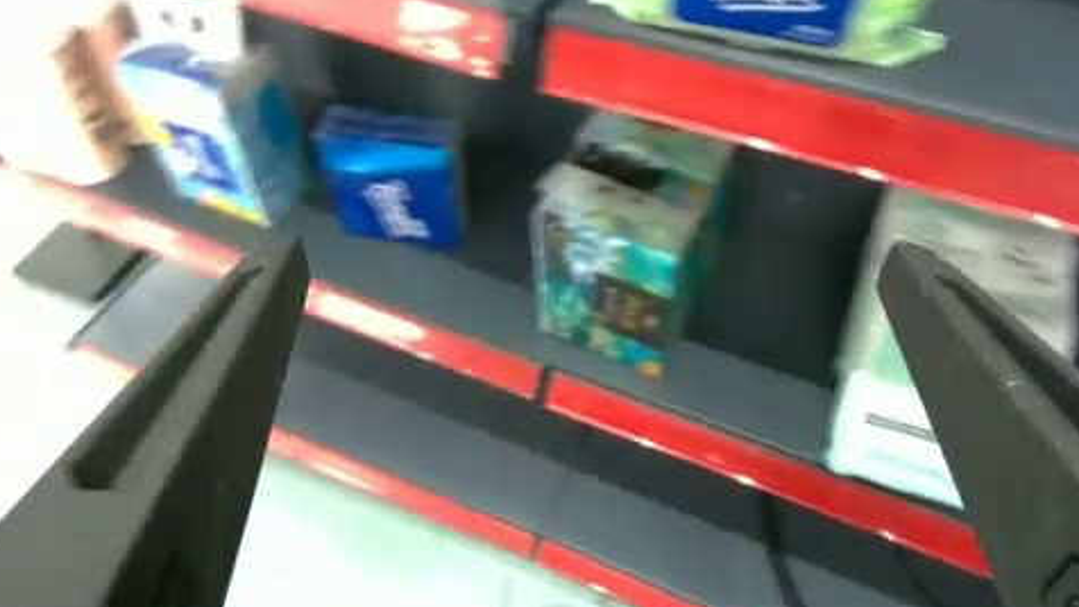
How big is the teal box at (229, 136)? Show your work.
True span ≈ 19.0 cm
Endpoints: (184, 45), (272, 221)
Span in pixels = sqrt((272 - 184)^2 + (221 - 45)^2) = 197 px
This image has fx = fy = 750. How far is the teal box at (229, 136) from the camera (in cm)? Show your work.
Depth = focal length * true span / span in pixels = 750 * 19.0 / 197 = 72.3 cm
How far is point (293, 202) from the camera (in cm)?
83.2
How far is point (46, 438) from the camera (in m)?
1.215
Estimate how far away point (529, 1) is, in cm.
42.6
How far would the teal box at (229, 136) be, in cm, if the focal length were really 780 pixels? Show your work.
Depth = focal length * true span / span in pixels = 780 * 19.0 / 197 = 75.2 cm
